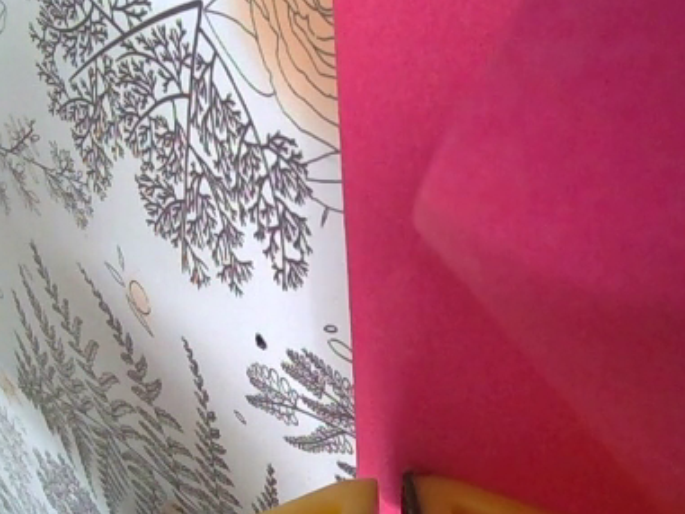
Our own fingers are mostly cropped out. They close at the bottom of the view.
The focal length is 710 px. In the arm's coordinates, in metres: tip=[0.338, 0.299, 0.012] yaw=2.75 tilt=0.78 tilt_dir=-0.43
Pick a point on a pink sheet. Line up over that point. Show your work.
Pink sheet: at (646, 42)
Spot straight below the gripper: (410, 498)
Offset right in the image ≈ 0.026 m
Offset up in the image ≈ 0.062 m
Image right, in the arm's axes = (cos(yaw), sin(yaw)) = (cos(2.75), sin(2.75)) = (-0.924, 0.382)
Image up, in the arm's axes = (-sin(yaw), cos(yaw)) = (-0.382, -0.924)
Move = offset right × image right + offset up × image up = 0.026 × (-0.924, 0.382) + 0.062 × (-0.382, -0.924) = (-0.048, -0.047) m
New position = tip + move = (0.338, 0.299) + (-0.048, -0.047) = (0.290, 0.252) m
Distance to move = √((-0.048)² + (-0.047)²) = 0.067 m
Lined up already (within 0.02 m)? 0.067 ≥ 0.02, so no
